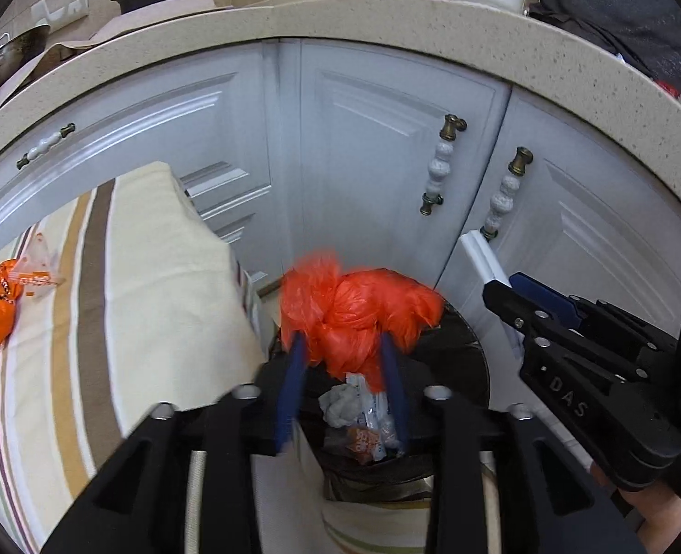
Looking through the camera, the spot at pixel (358,176) is about 0.402 m away.
The image puts the striped tablecloth at (112,317) at a depth of 0.140 m.
The vector from the black trash bin at (471,385) to the crumpled red plastic bag at (356,317) has a length of 0.292 m.
From the camera's viewpoint, the closer of the black trash bin at (471,385) and the spot at pixel (498,112) is the spot at pixel (498,112).
The depth of the stone countertop at (389,31) is 0.202 m.
The image puts the crumpled red plastic bag at (356,317) at a depth of 0.113 m.
